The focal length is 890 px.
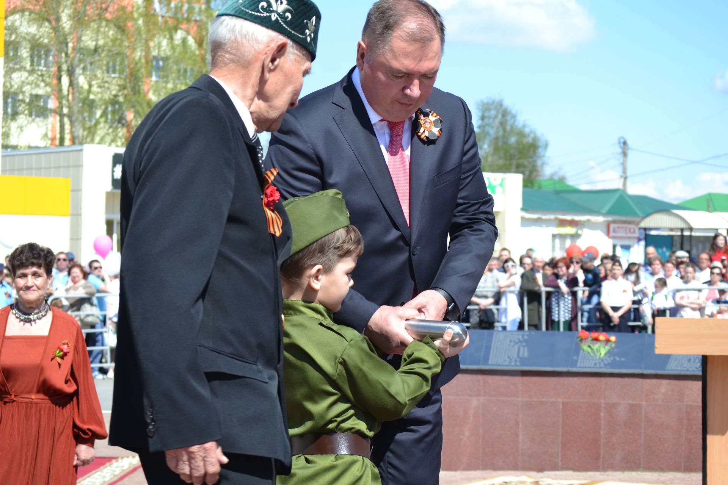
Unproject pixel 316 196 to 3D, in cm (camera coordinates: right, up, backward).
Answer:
(-14, 14, -270)

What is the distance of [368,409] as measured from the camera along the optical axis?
2.65 m

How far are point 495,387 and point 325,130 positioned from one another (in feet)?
15.9

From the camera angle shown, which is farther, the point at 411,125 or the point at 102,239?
the point at 102,239

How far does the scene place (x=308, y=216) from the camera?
104 inches

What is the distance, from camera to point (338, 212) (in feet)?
8.80

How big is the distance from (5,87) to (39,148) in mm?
2729

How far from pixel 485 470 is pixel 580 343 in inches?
52.0

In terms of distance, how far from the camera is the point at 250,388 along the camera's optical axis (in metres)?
1.87

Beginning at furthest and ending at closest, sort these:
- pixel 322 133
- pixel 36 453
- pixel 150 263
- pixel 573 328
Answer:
1. pixel 573 328
2. pixel 36 453
3. pixel 322 133
4. pixel 150 263

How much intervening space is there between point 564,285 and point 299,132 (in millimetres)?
10723

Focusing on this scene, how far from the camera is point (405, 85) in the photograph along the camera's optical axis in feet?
9.49

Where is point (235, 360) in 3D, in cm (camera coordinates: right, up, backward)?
(-27, -25, -185)

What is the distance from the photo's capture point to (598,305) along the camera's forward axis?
39.9 feet

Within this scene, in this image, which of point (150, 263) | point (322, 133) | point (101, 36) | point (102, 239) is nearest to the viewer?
point (150, 263)

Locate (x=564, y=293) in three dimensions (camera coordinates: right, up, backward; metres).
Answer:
(2.82, -0.72, -12.55)

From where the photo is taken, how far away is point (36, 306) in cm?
488

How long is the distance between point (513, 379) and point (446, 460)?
88cm

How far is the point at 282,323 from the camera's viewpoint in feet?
6.95

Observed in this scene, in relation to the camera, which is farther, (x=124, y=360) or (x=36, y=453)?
(x=36, y=453)

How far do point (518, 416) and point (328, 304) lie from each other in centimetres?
503

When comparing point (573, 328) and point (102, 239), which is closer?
point (573, 328)

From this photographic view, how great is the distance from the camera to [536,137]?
6656 cm
